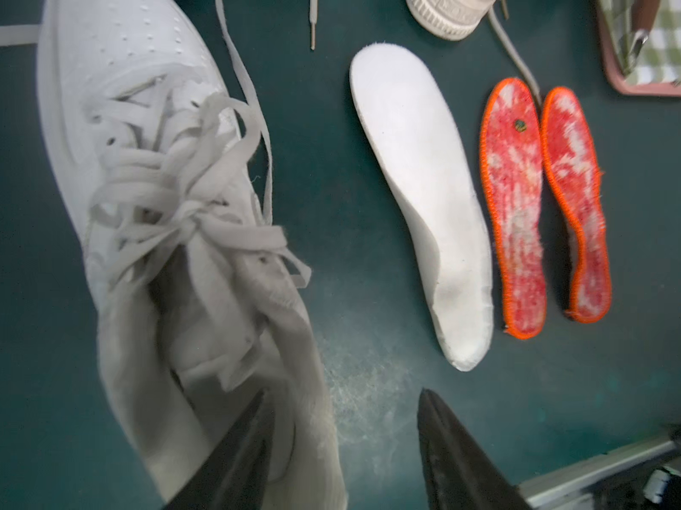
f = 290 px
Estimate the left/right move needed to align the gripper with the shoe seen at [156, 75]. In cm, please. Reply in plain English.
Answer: Roughly 9.5 centimetres to the left for the shoe seen at [156, 75].
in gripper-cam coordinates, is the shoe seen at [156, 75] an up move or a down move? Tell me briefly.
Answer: Up from the camera's view.
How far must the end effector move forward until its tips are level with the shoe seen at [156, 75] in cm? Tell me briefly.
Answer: Still 10.1 centimetres.
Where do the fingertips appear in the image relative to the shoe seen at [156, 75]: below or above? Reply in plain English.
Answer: In the image, the fingertips are below the shoe seen at [156, 75].
